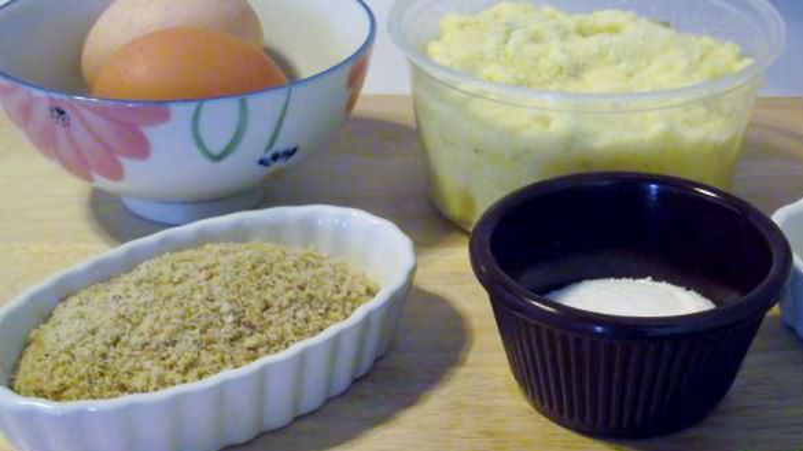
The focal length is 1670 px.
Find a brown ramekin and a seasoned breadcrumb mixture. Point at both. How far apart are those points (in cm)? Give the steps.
Brown ramekin: pixel (627, 244), depth ≈ 48.6 cm
Seasoned breadcrumb mixture: pixel (187, 318), depth ≈ 44.9 cm
Offset across the image ≈ 12.4 cm
Depth offset = 48.6 − 44.9 = 3.7 cm
Straight-line distance = √(offset across the image² + depth offset²) = √(12.4² + 3.7²) = 12.9 cm
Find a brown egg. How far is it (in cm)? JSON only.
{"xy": [185, 67], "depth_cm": 50.1}
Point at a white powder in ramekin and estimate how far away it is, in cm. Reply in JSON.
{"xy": [632, 298], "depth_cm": 45.9}
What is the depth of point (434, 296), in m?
0.511
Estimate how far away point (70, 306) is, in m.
0.457
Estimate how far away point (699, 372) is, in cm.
43.5
